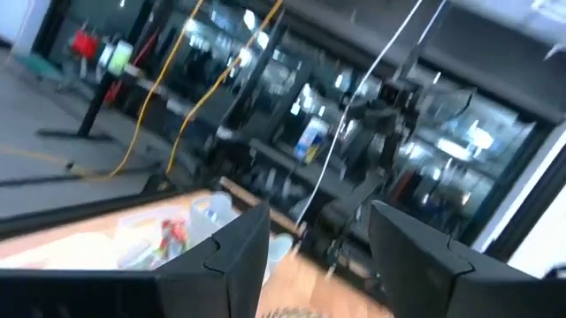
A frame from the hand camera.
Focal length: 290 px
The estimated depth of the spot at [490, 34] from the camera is 274.8 cm.
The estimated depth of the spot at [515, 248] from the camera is 63.8 cm.
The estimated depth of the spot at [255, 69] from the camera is 336.9 cm.
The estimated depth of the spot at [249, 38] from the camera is 342.5 cm.
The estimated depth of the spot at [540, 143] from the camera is 285.8 cm.
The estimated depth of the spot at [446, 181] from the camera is 315.4 cm.
